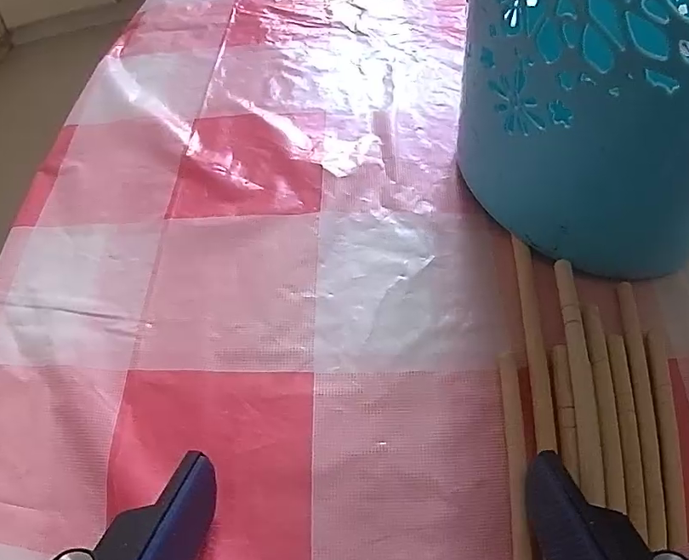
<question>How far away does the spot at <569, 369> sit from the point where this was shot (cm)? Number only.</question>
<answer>13</answer>
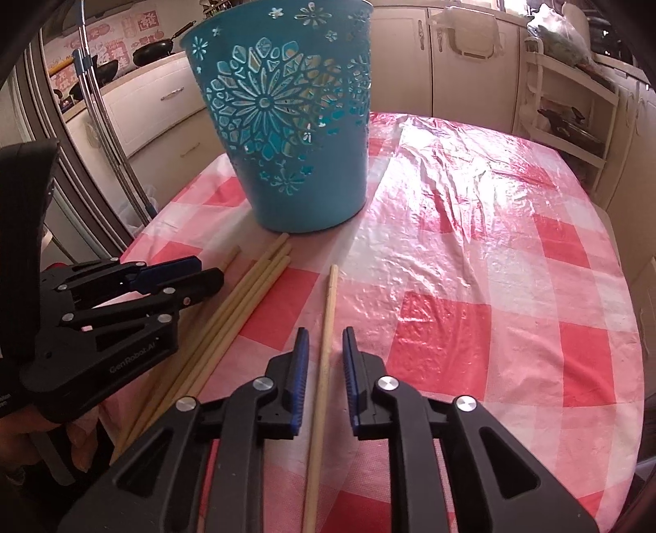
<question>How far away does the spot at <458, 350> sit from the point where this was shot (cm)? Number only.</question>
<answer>11</answer>
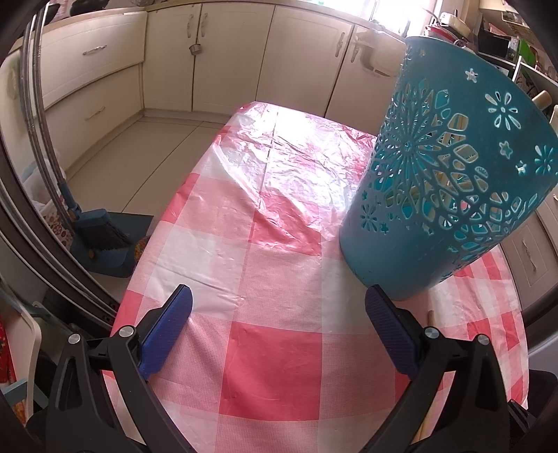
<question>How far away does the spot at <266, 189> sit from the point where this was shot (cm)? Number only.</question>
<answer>19</answer>
